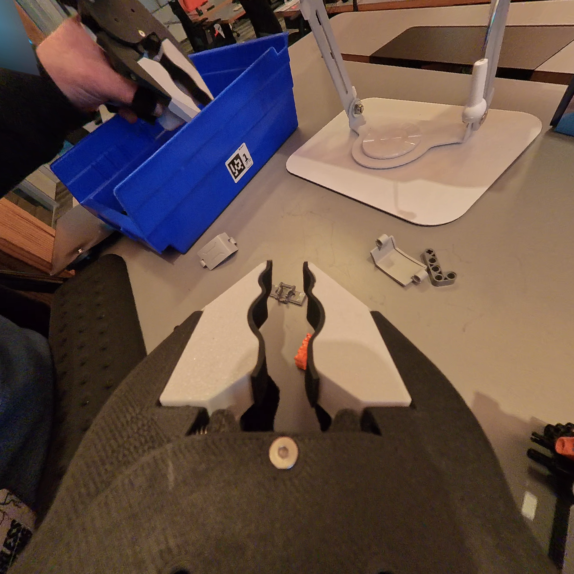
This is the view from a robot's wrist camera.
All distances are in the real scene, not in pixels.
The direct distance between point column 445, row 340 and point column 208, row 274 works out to 22.9 cm.
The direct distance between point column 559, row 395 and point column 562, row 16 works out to 47.5 cm.
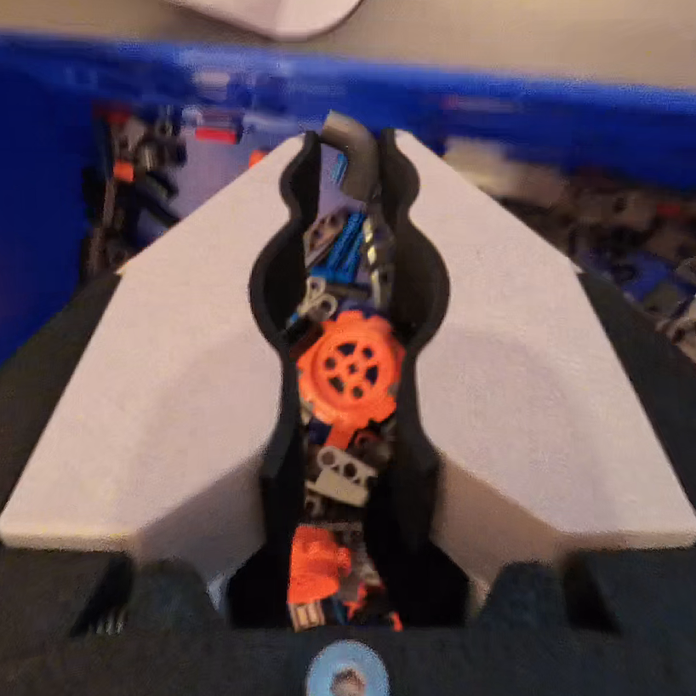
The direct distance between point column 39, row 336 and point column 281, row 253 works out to 3.3 cm.
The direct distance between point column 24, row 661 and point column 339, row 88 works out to 13.0 cm.
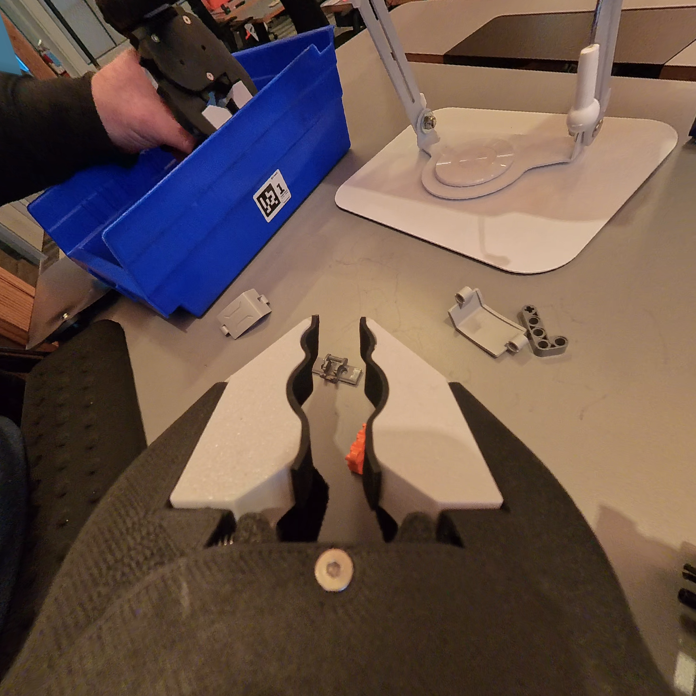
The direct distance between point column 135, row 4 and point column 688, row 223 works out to 40.0 cm.
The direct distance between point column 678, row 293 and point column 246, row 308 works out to 27.0 cm.
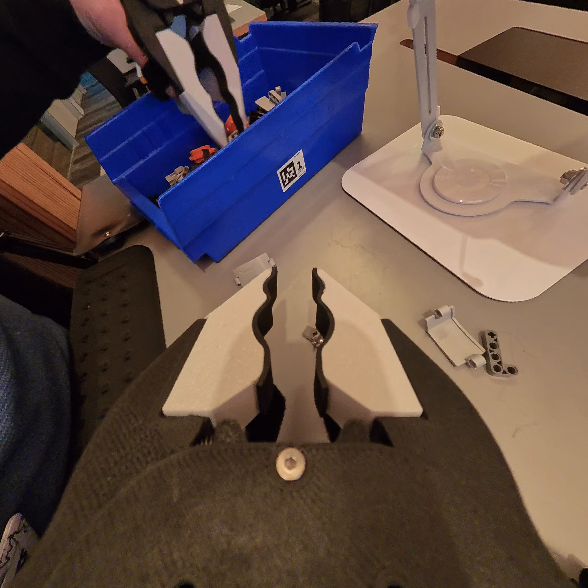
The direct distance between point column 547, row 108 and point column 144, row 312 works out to 49.6 cm.
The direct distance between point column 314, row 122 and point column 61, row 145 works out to 443.4 cm.
